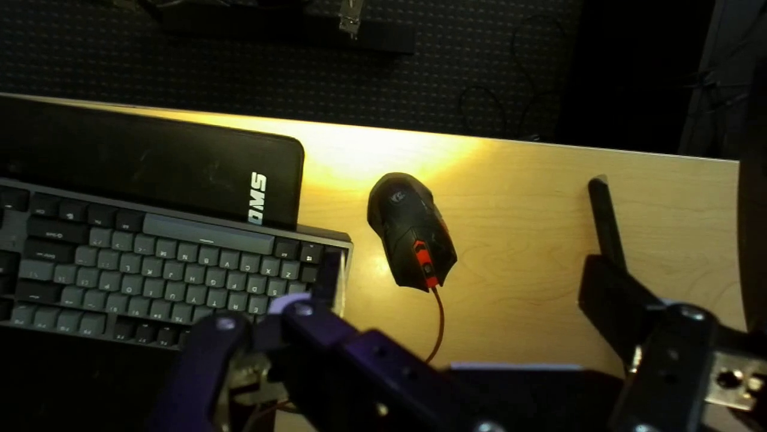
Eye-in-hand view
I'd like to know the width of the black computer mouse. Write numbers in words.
Sixty-two millimetres
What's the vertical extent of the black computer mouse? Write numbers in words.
Forty-three millimetres
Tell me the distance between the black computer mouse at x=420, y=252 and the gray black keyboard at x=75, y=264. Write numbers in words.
Three hundred eight millimetres
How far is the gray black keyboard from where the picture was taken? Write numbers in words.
Three hundred eighty-seven millimetres
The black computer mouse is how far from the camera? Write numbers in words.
Four hundred nineteen millimetres
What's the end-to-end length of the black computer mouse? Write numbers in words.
One hundred twenty-one millimetres
